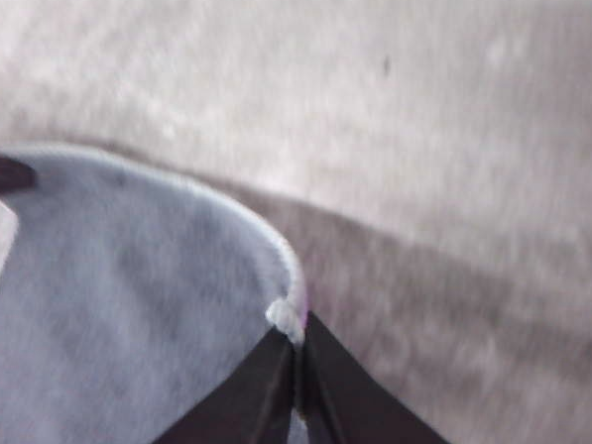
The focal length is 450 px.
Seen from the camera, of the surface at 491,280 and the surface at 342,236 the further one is the surface at 342,236.
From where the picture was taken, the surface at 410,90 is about 0.157 m away.
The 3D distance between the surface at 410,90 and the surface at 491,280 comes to 0.071 m.
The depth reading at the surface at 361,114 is 0.165 m.
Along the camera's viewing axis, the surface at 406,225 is 0.145 m out.
